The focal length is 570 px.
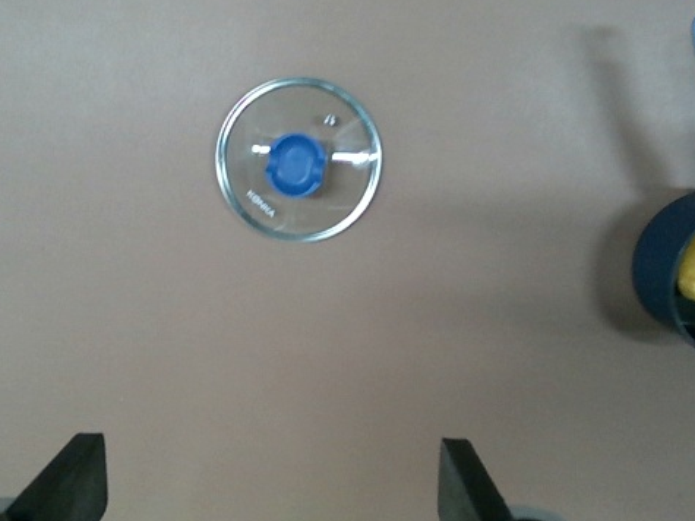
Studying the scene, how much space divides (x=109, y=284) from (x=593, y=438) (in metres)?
0.588

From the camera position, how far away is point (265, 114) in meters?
0.585

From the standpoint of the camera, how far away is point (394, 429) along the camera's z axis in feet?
2.202

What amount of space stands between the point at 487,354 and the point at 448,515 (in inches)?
20.94

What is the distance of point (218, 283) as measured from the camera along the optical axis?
623 mm

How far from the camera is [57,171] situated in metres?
0.587

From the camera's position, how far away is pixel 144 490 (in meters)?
0.677

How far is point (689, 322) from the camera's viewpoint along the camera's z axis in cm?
64.1

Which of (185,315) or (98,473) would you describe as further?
(185,315)

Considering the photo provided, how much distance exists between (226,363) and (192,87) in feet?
1.006

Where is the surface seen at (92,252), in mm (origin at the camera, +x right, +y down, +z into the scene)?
(-282, -9, 609)

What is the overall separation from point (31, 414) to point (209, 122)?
0.408 meters

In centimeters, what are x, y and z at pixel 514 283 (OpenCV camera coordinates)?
(18.3, 2.5, 63.9)

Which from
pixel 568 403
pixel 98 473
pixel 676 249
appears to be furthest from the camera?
pixel 568 403

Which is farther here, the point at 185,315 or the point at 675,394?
the point at 675,394

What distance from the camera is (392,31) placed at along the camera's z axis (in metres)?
0.573

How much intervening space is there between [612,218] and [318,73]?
0.350 m

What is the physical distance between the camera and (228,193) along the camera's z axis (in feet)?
1.967

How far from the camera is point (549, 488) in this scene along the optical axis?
697 mm

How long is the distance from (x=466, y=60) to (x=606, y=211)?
22.2 cm

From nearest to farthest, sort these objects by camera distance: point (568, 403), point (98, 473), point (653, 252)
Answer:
point (98, 473)
point (653, 252)
point (568, 403)

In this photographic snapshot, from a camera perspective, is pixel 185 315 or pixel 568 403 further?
pixel 568 403

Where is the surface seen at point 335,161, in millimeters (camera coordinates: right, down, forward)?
(-13, -104, 599)
